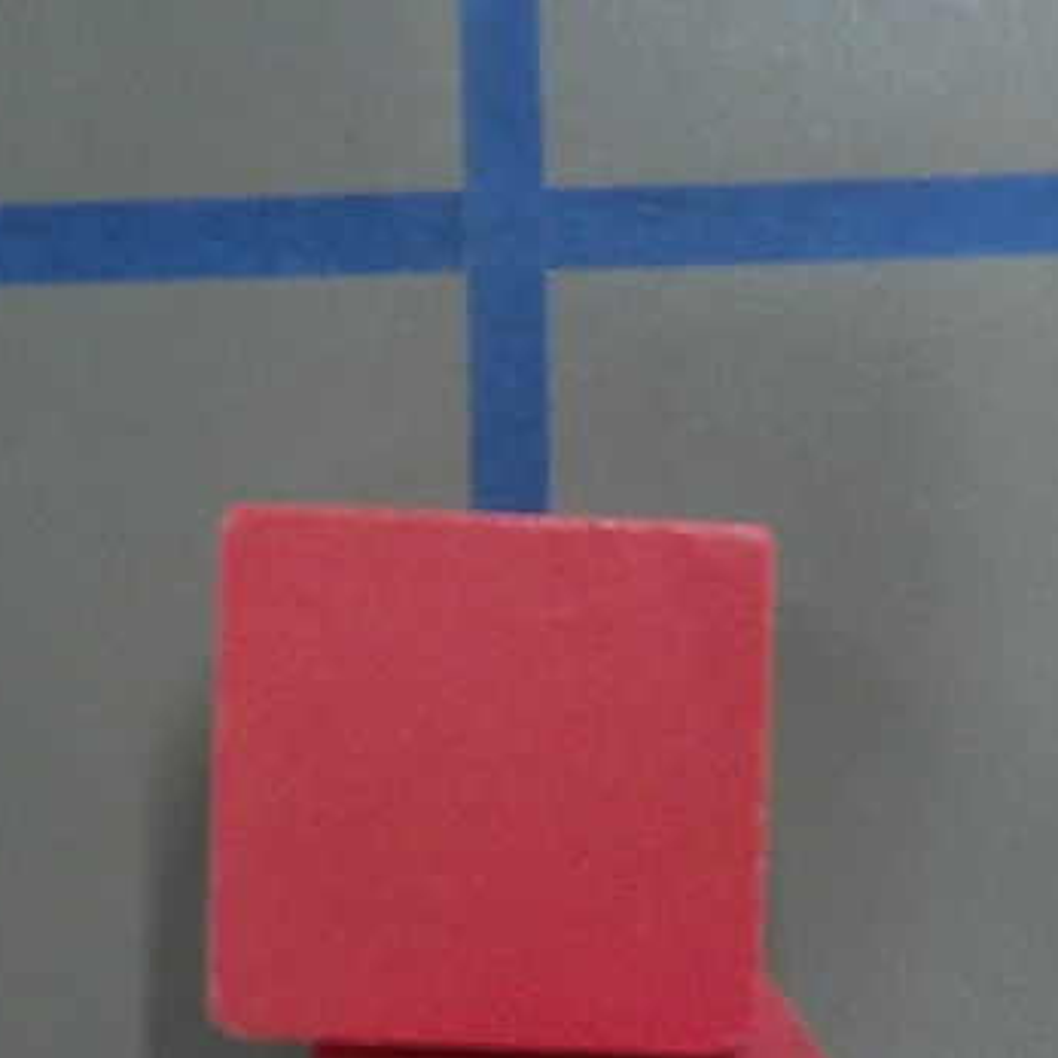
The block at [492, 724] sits one hundred thirty millimetres from the camera.
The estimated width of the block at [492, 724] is fifty-one millimetres.
